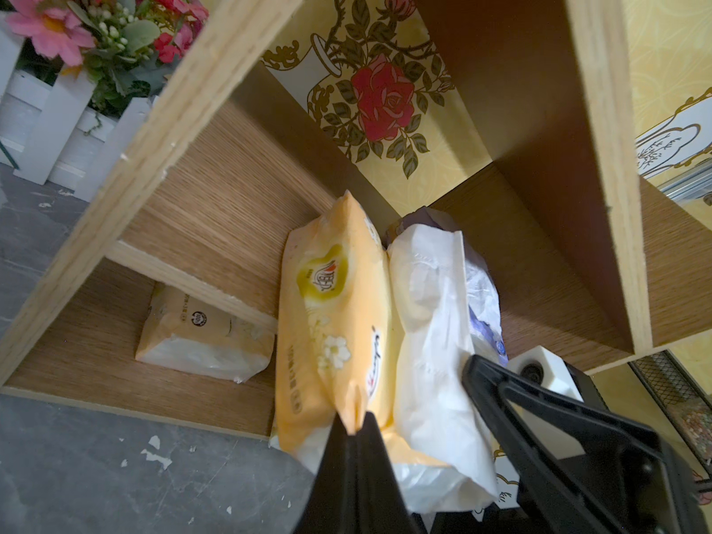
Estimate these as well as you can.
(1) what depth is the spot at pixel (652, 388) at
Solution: 47.7 cm
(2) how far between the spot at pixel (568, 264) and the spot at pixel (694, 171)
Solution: 62.1 cm
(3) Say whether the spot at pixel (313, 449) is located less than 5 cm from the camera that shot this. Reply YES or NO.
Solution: NO
